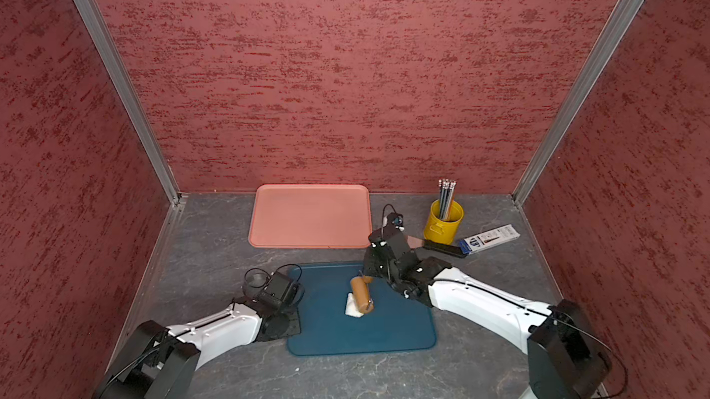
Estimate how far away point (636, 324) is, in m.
0.796
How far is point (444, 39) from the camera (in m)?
0.867
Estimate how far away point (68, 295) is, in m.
0.775
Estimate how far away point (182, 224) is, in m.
1.152
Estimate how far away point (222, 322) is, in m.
0.570
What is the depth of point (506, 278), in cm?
103.7
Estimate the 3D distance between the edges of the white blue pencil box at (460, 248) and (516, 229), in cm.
19.8
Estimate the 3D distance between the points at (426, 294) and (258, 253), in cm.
60.0
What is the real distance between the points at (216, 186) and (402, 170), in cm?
63.8
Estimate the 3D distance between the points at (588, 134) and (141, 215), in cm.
126.4
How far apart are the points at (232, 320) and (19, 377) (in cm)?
42.3
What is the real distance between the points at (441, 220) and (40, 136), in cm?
95.4
